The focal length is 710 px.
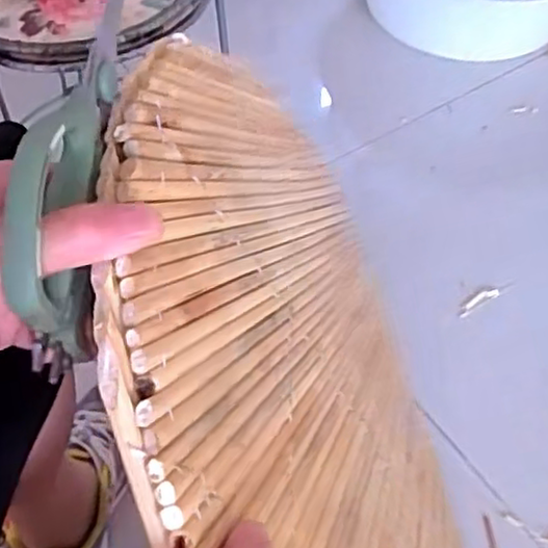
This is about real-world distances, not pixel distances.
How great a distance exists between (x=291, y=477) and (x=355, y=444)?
0.124 meters

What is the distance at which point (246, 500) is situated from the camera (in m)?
0.265

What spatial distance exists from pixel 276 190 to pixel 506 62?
33.12 inches

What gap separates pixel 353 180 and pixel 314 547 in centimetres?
72.4

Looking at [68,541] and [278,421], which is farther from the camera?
[68,541]

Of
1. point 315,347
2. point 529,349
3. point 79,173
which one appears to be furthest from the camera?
point 529,349

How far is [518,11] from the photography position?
1.034 m

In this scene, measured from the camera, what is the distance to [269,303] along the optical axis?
15.02 inches

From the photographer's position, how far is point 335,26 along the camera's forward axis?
1287 millimetres

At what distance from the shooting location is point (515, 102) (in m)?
1.098

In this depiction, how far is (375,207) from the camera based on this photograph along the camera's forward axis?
95.8 centimetres

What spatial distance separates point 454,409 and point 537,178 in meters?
0.376

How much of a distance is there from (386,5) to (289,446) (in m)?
0.915

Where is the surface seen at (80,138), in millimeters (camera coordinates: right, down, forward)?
(-75, -53, 272)

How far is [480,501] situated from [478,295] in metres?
0.258

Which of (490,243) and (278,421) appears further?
(490,243)

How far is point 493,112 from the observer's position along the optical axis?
1.086 metres

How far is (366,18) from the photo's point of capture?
1.256m

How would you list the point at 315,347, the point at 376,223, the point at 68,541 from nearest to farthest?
the point at 315,347 → the point at 68,541 → the point at 376,223

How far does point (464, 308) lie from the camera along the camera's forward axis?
2.896ft

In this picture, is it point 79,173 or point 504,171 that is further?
point 504,171

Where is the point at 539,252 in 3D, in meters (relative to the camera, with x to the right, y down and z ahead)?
(0.333, -0.028, 0.924)

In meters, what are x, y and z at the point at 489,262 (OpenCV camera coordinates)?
(0.270, -0.015, 0.918)
